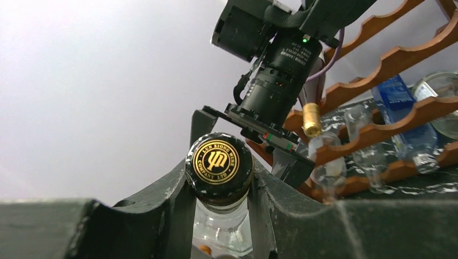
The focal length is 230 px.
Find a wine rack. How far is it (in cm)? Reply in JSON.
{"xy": [401, 58], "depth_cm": 34.6}
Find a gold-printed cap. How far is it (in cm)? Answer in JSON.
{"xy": [310, 109], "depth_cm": 40.5}
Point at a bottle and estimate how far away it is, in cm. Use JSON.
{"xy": [415, 141], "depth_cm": 43.9}
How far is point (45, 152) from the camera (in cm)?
56.5
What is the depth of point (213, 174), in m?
0.099
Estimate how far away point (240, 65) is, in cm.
86.9
